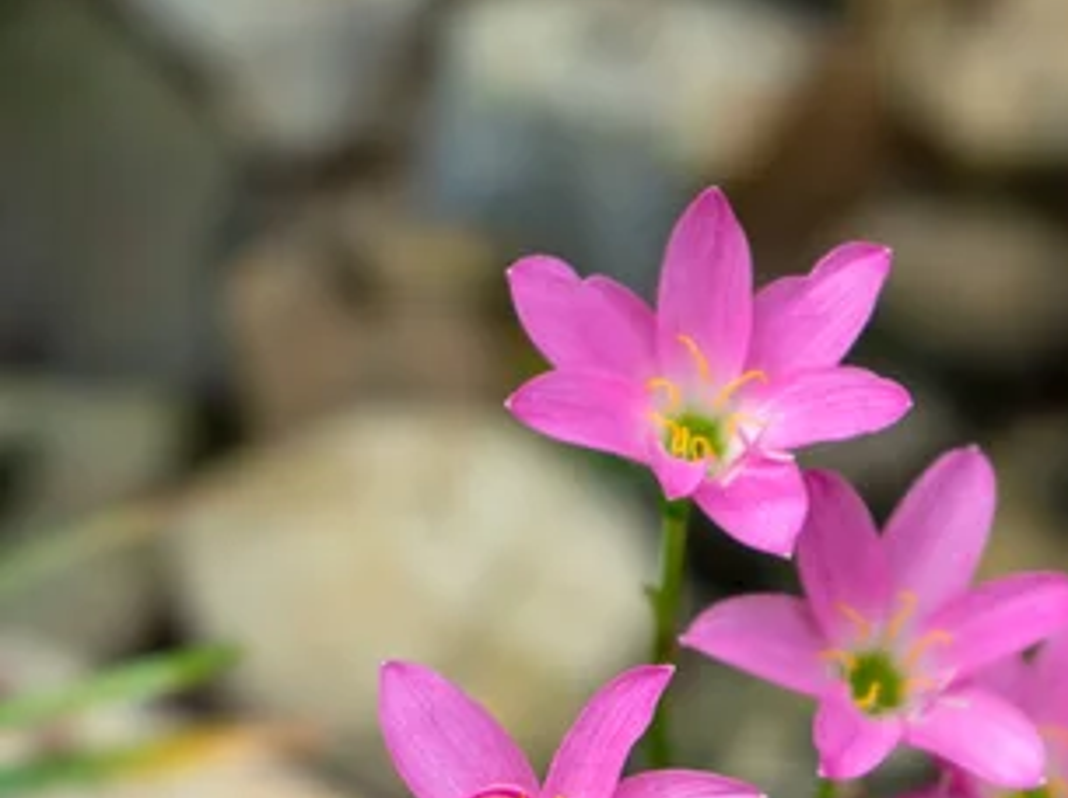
- Give me the range from the camera to the pink flower petal @ [705, 292]. Report lengths in millimetres. A rough figure will do. Say it as you would aloud.
- Four hundred ninety millimetres.
- What's the grasp width for the gray stone @ [414, 572] (millimetres)? A rough figure will do. Say it as you would aloud.
- Ninety-six millimetres.
- Any idea how wide the pink flower petal @ [705, 292] is (millimetres)? A rough figure will do. Say it as you would aloud.
- Twelve millimetres.
- What distance separates the pink flower petal @ [705, 292] from the gray stone @ [414, 572] (millimetres)? A rough figure will do. Say it as you would aloud.
- Four hundred sixty-eight millimetres.
